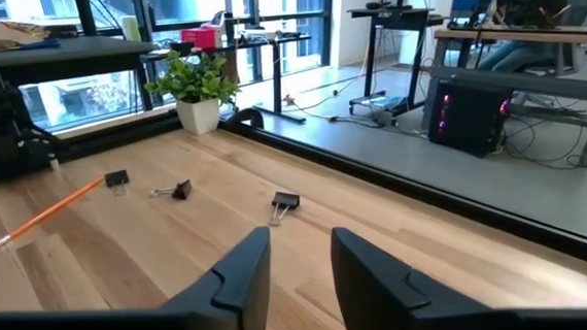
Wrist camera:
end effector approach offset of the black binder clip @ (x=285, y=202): 30.7 cm
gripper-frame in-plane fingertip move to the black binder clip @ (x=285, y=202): right 0.5 cm, down 12.2 cm
